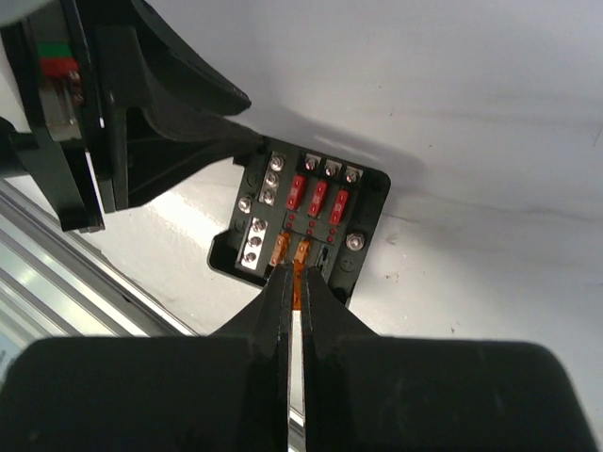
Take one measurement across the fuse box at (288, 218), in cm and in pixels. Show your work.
Actual size: about 8.2 cm
Edge pixels: (235, 203), (370, 242)
Size in pixels = sqrt((370 - 235)^2 + (242 - 203)^2) = 141 px
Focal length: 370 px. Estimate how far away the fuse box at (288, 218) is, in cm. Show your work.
Distance from the camera = focal length * actual size / size in pixels = 370 * 8.2 / 141 = 21.5 cm
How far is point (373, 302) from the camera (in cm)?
23.2
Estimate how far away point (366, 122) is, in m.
0.22
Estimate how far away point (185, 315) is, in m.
0.27
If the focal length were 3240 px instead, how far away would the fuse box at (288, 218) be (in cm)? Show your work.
Distance from the camera = focal length * actual size / size in pixels = 3240 * 8.2 / 141 = 188.4 cm
